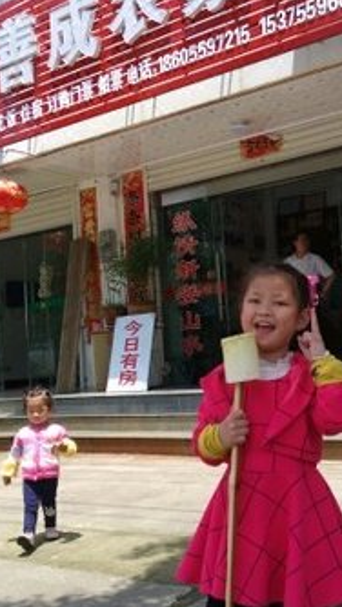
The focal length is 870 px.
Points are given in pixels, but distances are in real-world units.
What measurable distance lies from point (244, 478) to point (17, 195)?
8.26m

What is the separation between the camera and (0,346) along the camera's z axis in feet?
46.6

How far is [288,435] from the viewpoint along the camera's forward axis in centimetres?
248

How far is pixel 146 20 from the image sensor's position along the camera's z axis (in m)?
9.09

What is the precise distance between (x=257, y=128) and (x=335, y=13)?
275cm

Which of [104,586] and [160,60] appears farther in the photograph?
[160,60]

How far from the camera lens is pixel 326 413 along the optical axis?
241 cm

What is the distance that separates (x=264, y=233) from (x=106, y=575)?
22.9ft

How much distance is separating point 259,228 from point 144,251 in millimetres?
1499

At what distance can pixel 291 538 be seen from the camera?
2.41 m

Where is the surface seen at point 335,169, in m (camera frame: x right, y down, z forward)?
(1.93, -1.57, 10.13)

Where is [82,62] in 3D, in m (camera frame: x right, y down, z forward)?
(-0.98, -2.69, 9.79)

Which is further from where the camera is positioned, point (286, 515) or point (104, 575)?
point (104, 575)

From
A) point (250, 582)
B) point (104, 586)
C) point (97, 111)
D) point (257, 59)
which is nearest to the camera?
point (250, 582)

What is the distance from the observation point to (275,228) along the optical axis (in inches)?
430

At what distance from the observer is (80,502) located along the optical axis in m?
7.00

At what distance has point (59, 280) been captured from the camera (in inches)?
518

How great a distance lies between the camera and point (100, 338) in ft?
36.8

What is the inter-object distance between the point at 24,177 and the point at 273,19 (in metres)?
4.99

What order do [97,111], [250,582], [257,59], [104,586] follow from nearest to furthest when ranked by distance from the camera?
1. [250,582]
2. [104,586]
3. [257,59]
4. [97,111]

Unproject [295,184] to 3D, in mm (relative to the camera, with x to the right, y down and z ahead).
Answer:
(1525, -1457, 10569)

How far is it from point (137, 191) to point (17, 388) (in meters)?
4.32

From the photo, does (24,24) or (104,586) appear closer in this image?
(104,586)
